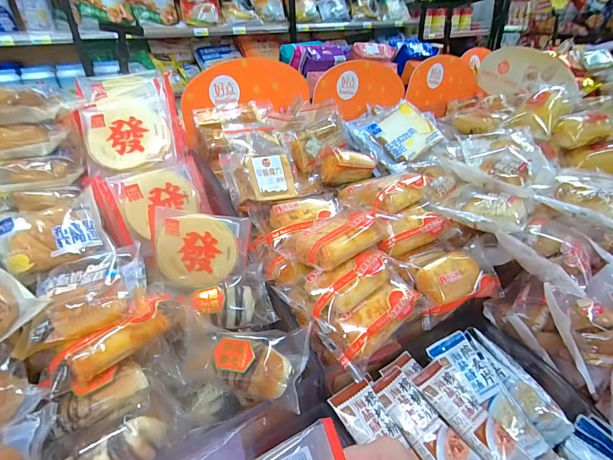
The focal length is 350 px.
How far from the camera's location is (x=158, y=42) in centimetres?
193.3

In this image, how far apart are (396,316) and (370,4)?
96.39 inches

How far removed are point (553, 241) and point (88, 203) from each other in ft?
2.095

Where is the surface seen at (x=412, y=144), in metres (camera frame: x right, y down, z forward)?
(0.209, -0.169, 0.682)

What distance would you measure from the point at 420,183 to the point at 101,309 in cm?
47.4

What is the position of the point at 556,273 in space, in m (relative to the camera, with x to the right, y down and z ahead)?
(0.343, 0.060, 0.475)

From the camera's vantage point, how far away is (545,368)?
1.621 ft

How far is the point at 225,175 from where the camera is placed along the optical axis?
22.58 inches

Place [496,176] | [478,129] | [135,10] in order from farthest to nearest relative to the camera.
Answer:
[135,10], [478,129], [496,176]

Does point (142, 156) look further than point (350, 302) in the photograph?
Yes

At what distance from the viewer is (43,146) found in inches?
18.56

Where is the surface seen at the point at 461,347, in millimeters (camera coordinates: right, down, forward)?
(217, 164, 485)

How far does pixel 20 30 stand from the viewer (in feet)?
5.014

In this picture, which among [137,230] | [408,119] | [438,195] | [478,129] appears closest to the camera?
[137,230]

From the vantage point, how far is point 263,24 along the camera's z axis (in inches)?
78.53

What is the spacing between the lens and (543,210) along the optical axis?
0.562m

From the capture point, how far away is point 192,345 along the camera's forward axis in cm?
42.8

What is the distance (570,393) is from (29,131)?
812 millimetres

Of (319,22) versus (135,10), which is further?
(319,22)

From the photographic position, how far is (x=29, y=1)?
1.509m

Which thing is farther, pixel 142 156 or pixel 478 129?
pixel 478 129

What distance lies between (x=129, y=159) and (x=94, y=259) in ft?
0.608

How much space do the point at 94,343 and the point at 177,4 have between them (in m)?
1.985
